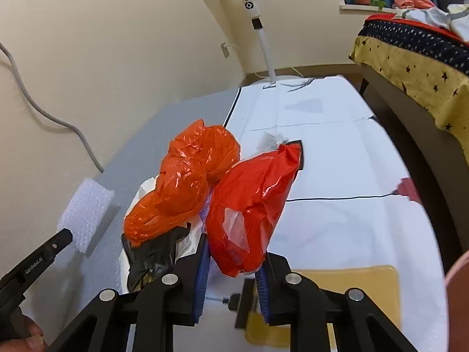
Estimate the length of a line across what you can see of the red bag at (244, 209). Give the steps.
Physical size: about 5.9 cm
Edges: (221, 270), (266, 153)
Apparent size = sqrt((266 - 221)^2 + (270 - 153)^2) = 125 px
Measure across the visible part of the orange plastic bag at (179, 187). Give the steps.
Physical size: about 4.6 cm
Edges: (159, 172), (202, 205)
Apparent size = sqrt((202 - 159)^2 + (205 - 172)^2) = 54 px
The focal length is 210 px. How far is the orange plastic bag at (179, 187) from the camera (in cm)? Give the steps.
Distance from the camera = focal length * physical size / apparent size = 210 * 4.6 / 54 = 17.9 cm
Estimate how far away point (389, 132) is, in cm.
66.9
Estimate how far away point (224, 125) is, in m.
0.332
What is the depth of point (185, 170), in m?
0.169
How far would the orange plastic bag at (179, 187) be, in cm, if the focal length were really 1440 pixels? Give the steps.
Distance from the camera = focal length * physical size / apparent size = 1440 * 4.6 / 54 = 122.7 cm
